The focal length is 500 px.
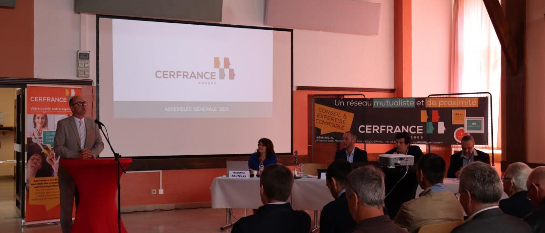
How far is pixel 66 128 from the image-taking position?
180 inches

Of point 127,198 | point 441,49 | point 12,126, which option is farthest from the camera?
point 12,126

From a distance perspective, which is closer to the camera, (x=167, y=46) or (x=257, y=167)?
(x=257, y=167)

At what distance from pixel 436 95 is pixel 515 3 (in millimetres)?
2213

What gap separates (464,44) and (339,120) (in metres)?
3.53

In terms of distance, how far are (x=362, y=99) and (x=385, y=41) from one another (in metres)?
1.85

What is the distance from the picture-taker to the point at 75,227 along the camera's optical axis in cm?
411

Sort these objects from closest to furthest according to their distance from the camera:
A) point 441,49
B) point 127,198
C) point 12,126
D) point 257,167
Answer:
1. point 257,167
2. point 127,198
3. point 441,49
4. point 12,126

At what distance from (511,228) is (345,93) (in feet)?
21.7

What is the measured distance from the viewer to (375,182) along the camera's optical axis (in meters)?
2.18

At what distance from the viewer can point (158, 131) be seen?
24.5 ft

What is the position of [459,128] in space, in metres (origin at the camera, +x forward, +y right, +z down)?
(7.60, 2.86, 0.19)

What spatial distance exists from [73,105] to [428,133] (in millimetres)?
5340

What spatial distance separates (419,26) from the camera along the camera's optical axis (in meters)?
9.68

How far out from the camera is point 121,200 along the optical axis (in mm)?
7414

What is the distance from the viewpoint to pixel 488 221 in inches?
91.4

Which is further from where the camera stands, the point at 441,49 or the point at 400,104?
the point at 441,49

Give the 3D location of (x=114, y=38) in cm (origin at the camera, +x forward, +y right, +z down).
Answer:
(718, -228, -113)

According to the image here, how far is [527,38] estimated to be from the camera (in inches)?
307

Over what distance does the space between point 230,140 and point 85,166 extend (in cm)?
405

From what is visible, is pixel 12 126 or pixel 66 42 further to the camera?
pixel 12 126

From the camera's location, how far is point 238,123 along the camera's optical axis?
26.1 ft

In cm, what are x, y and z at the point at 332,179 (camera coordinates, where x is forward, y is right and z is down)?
(305, 37, 39)
